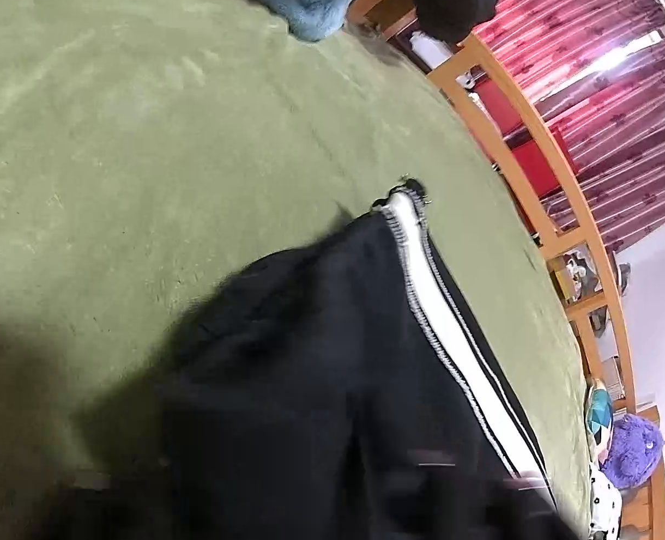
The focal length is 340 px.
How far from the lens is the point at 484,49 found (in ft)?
2.422

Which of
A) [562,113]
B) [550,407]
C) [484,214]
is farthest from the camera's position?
[562,113]

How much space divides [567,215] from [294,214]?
8.602 ft

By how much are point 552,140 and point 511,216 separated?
31.3 centimetres

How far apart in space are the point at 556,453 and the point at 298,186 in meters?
0.560

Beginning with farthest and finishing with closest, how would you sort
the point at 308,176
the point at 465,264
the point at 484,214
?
1. the point at 484,214
2. the point at 465,264
3. the point at 308,176

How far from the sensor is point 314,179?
0.188m

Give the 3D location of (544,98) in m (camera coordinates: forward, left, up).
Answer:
(1.675, -1.404, 1.176)

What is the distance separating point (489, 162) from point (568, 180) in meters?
0.268

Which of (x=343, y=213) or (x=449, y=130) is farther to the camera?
(x=449, y=130)

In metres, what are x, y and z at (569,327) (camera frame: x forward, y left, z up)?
(0.971, -0.859, -0.175)

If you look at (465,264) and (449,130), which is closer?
(465,264)

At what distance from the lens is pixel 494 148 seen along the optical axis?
0.893m

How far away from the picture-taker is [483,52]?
2.439ft

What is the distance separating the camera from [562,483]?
0.390 m

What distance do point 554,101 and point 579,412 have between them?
1905 mm

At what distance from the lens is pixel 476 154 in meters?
0.823

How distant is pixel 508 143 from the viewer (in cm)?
183.7

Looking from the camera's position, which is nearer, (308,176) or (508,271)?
(308,176)

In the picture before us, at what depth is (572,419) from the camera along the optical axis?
610 mm

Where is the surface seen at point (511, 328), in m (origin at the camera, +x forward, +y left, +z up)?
(0.377, -0.227, -0.068)

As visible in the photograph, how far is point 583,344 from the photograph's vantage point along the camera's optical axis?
3.403 feet

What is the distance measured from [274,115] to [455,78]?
35.34 inches
